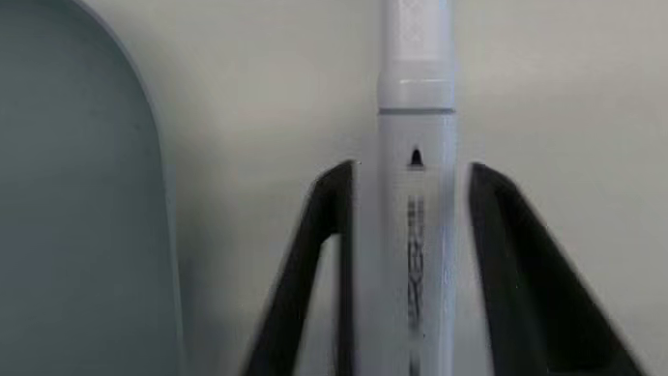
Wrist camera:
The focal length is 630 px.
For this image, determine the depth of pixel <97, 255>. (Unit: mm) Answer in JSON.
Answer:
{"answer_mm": 160}
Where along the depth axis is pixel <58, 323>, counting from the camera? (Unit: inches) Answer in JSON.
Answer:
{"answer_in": 6.3}
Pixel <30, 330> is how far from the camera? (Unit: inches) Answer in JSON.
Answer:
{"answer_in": 6.4}
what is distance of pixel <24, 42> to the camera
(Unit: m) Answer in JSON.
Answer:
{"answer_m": 0.154}
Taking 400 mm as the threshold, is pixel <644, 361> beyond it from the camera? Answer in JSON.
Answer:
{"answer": false}
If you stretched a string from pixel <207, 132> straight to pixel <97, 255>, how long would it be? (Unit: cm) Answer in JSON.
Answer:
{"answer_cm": 4.1}
